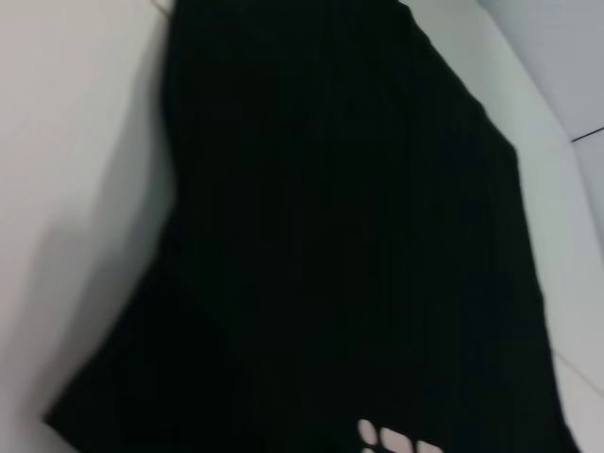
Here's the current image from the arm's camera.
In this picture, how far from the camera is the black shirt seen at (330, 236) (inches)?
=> 13.7 inches
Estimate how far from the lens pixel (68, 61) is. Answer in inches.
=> 9.5 inches
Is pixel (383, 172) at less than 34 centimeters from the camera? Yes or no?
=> no
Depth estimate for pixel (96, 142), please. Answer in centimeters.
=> 23.9 centimeters
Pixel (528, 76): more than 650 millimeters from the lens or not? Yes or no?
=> yes
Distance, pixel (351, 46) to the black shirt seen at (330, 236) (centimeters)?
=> 19.1 centimeters
